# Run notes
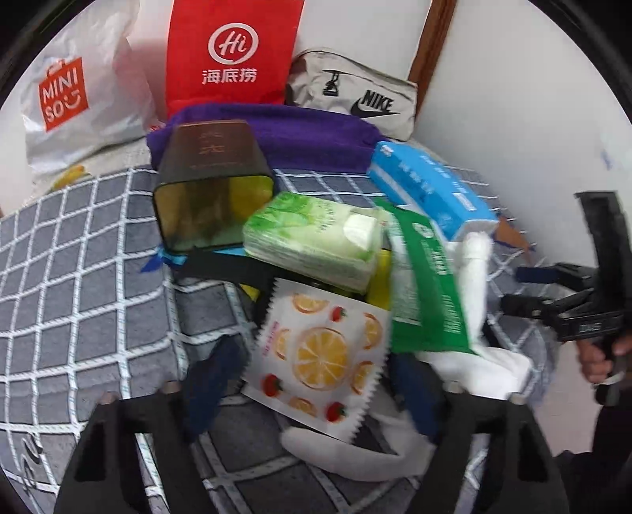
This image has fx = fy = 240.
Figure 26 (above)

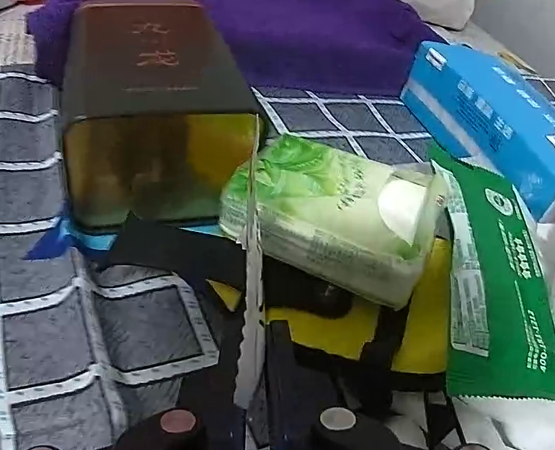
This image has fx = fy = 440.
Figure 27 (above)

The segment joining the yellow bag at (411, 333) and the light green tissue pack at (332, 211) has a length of 2.0 in.
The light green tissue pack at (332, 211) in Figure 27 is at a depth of 5.9 in.
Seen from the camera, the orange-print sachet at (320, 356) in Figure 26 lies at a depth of 4.1 in.
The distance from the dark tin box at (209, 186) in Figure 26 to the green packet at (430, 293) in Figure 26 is 5.6 in.
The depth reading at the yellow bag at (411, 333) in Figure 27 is 5.8 in.
